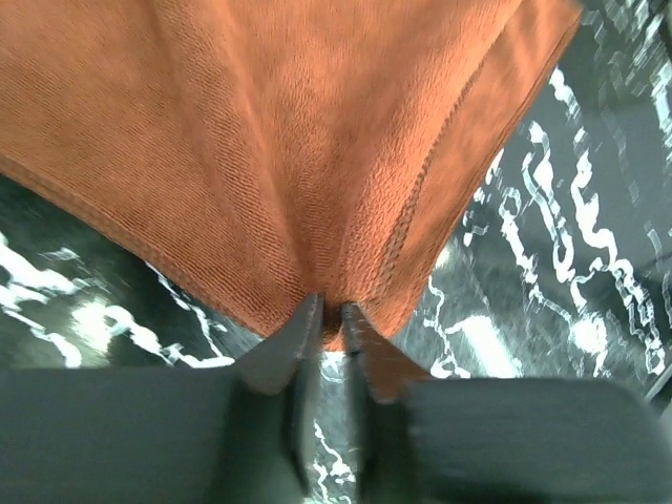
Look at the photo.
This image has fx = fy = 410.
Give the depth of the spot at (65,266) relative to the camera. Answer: ~17.6 cm
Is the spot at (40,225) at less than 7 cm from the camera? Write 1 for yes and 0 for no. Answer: 0
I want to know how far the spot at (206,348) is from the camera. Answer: ~20.6 cm
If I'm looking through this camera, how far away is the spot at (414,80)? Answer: ~17.9 cm
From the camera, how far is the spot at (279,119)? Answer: ~17.5 cm
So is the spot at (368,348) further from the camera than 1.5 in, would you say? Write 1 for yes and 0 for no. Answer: 1
